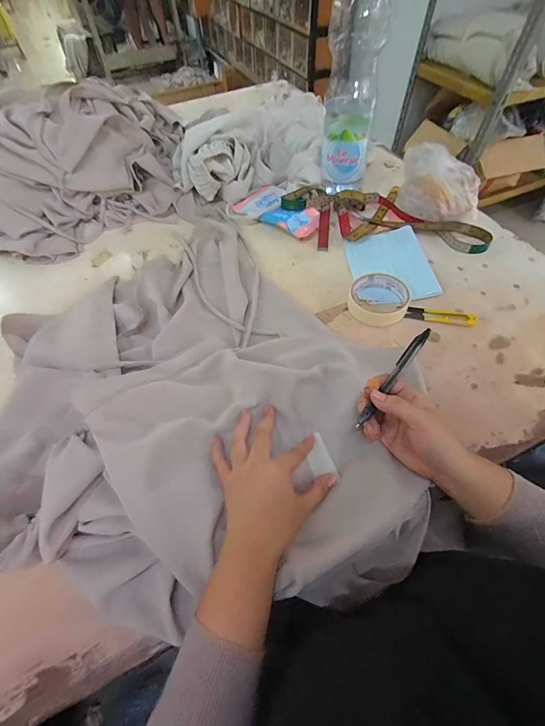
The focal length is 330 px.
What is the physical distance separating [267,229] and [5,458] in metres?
0.51

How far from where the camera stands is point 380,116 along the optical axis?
1.85 meters

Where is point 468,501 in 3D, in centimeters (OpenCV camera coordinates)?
(19.2, 13.5, 32.8)

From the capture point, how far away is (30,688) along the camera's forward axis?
28.2 centimetres

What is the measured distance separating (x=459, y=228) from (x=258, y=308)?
1.222 ft

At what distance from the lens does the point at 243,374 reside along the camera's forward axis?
1.278ft

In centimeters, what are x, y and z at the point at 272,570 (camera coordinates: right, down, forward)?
(0.0, 18.1, 29.3)

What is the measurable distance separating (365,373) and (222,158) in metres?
0.49

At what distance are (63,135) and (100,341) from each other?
1.412 ft

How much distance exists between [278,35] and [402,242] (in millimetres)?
2226

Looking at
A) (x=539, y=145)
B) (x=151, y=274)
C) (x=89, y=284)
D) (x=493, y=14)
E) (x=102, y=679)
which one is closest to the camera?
(x=102, y=679)

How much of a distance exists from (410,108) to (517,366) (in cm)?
167.3

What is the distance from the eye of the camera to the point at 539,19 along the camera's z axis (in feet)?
3.46

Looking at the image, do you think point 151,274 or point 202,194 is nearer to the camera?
point 151,274

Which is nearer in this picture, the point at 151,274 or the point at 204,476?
the point at 204,476

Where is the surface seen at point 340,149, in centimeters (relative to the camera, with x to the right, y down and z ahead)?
(11.7, -36.9, 58.0)

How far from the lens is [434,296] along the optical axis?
49.1cm

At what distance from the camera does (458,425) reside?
389 mm

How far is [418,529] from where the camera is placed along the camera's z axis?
13.55 inches

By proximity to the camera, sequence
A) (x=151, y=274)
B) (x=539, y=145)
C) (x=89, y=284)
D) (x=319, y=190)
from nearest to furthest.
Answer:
(x=151, y=274) → (x=89, y=284) → (x=319, y=190) → (x=539, y=145)

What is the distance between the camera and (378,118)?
6.214 ft

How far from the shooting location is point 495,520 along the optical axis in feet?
1.04

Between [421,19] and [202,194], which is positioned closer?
[202,194]
